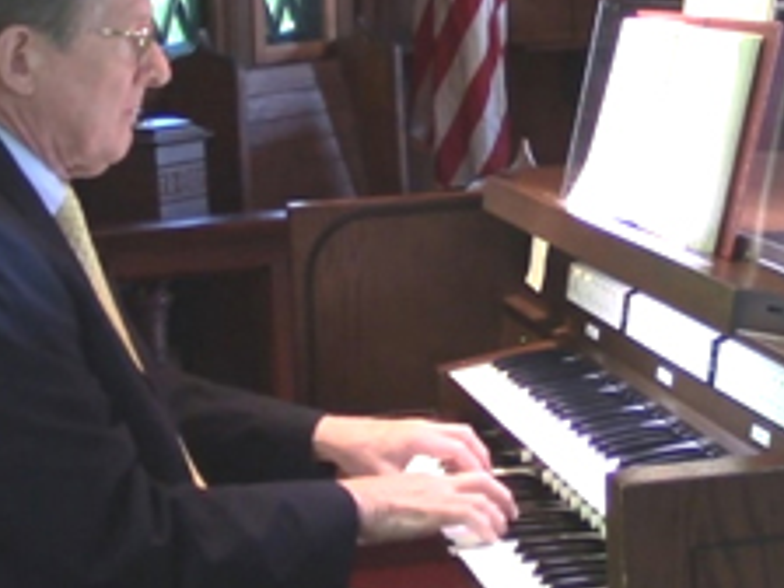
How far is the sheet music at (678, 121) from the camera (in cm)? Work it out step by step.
Opposite edges: (723, 24), (653, 236)
Real span ≈ 27.6 cm
Apparent span = √((723 - 653)² + (236 - 24)²) = 223 px
Focal length ≈ 1800 px
Distance from the camera = focal length × real span / apparent span = 1800 × 27.6 / 223 = 222.8 cm
